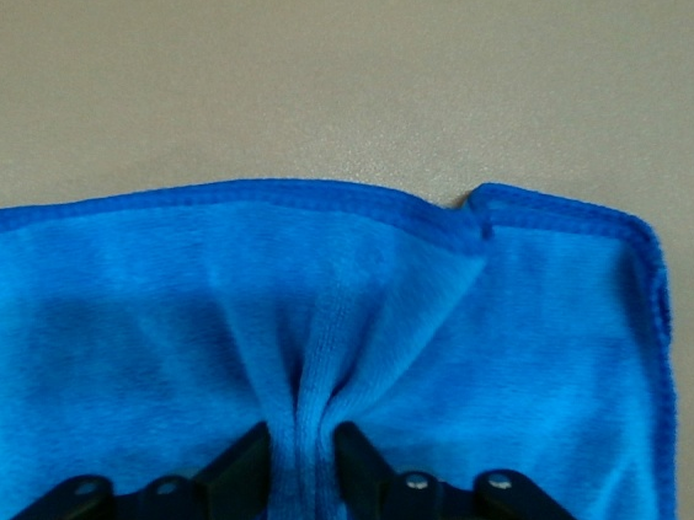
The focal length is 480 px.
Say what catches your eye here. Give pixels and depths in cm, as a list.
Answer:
- cloth (305, 392): 13.8 cm

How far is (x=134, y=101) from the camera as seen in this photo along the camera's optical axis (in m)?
0.151

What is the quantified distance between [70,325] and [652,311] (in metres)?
0.180

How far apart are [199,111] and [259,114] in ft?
0.062

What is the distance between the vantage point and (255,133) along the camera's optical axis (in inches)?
5.99

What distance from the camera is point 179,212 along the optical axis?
14.3cm

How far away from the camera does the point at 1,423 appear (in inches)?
5.49

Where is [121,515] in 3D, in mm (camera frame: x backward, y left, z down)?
(-100, 49, 56)

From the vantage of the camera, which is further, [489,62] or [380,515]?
[489,62]

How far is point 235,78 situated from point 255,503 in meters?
0.127

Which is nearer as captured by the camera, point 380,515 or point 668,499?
point 380,515

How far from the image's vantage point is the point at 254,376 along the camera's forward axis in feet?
0.461

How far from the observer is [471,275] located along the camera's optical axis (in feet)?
0.470

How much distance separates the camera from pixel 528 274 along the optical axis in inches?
5.91

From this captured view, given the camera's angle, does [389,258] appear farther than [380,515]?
Yes

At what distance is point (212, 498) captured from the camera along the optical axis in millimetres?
102

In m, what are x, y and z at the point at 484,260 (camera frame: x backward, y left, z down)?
(-0.146, -0.042, 0.000)

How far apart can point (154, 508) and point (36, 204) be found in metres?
0.104
